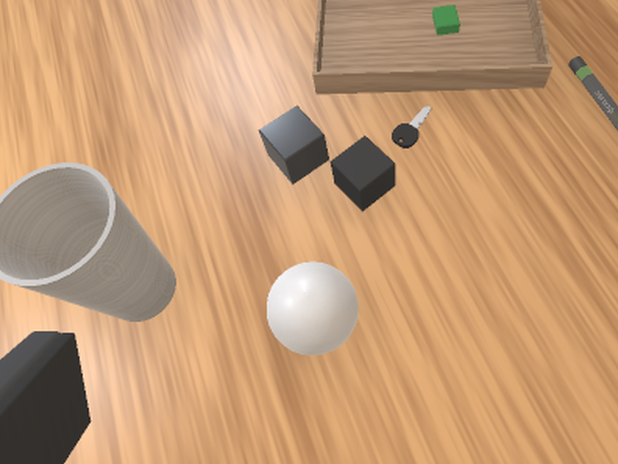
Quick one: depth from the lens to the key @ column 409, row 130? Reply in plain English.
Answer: In camera coordinates, the key @ column 409, row 130 has a depth of 37.6 centimeters.
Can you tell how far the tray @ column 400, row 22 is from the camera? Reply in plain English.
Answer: The range from the camera to the tray @ column 400, row 22 is 42.4 centimeters.
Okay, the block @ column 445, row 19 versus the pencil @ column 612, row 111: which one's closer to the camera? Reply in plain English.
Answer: The block @ column 445, row 19 and the pencil @ column 612, row 111 differ in depth, and the closer of them is the pencil.
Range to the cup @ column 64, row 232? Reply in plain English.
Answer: The cup @ column 64, row 232 is at a depth of 31.1 centimeters.
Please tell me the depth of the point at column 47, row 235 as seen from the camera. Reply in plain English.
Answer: In this image, the depth of the point at column 47, row 235 is roughly 30.1 centimeters.
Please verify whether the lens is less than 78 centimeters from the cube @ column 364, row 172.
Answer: Yes
